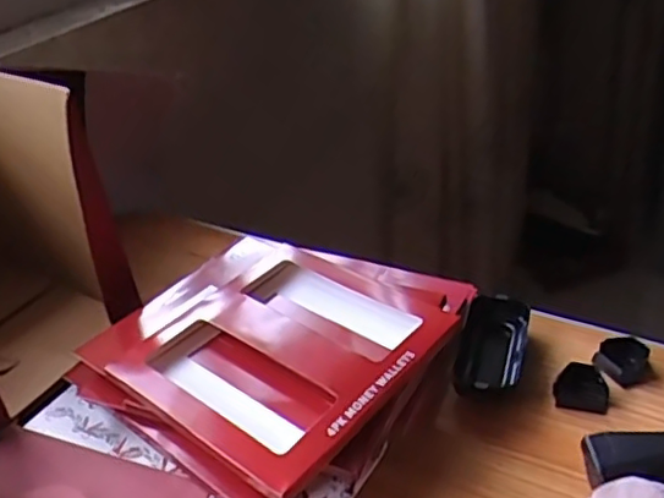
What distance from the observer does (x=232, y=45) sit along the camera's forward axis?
1.31m

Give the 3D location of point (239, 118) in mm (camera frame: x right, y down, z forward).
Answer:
(-196, -276, 1515)

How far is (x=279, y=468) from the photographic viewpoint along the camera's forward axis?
0.44 m

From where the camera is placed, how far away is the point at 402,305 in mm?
572

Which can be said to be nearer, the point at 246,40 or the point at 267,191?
the point at 246,40

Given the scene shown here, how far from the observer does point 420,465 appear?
527 mm

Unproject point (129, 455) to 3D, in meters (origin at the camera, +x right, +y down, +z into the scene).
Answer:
(-0.152, 0.154, 0.537)

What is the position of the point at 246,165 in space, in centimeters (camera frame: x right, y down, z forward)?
(-19.6, -19.0, 164.5)

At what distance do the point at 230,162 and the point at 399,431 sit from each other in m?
1.18

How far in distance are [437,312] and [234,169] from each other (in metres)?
1.17

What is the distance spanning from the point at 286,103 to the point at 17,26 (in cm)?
66.7

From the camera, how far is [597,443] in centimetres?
40.7

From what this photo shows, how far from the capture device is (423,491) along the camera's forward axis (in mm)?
505

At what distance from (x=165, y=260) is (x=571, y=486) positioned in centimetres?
47.7

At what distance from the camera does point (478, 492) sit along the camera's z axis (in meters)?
0.50

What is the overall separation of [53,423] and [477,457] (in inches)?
13.07

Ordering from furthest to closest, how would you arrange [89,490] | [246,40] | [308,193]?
[308,193] > [246,40] > [89,490]

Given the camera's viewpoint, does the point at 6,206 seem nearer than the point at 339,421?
No

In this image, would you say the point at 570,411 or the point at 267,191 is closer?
the point at 570,411

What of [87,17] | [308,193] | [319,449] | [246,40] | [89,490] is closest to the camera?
[319,449]

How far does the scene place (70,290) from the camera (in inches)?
29.82

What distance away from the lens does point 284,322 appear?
0.55 metres

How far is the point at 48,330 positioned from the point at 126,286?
0.11 m
